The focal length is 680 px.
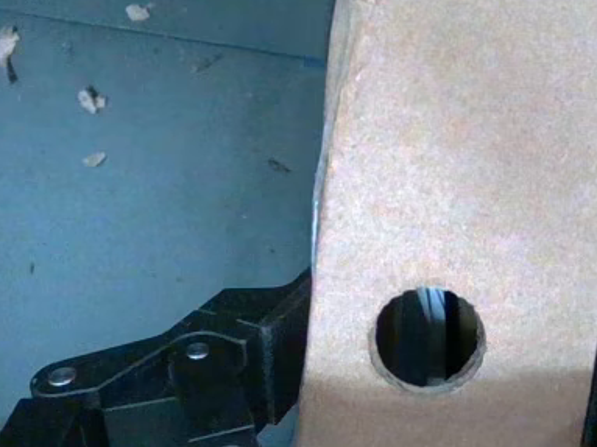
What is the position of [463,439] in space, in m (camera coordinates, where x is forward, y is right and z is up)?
(0.118, 0.030, -0.039)

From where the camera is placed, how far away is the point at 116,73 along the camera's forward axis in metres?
0.255

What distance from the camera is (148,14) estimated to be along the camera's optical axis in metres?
0.241

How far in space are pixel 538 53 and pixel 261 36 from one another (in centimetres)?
14.7

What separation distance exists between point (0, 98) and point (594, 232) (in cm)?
21.9

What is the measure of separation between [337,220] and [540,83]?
4.2 cm

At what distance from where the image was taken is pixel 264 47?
24.5 cm

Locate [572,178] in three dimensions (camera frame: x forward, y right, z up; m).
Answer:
(0.113, 0.047, 0.008)

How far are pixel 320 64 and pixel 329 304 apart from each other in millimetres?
152

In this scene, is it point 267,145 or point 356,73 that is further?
point 267,145

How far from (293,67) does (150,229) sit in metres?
0.081

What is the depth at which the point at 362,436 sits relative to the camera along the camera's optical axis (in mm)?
120

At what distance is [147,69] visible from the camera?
25.4 centimetres

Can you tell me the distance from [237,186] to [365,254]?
5.87 inches

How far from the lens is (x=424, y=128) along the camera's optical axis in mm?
115

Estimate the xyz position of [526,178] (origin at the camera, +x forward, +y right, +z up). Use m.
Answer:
(0.114, 0.039, 0.008)

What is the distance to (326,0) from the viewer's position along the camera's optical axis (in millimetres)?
242

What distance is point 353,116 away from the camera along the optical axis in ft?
0.381

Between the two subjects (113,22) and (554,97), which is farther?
(113,22)

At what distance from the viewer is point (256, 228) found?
10.40 inches

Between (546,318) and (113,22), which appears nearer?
(546,318)
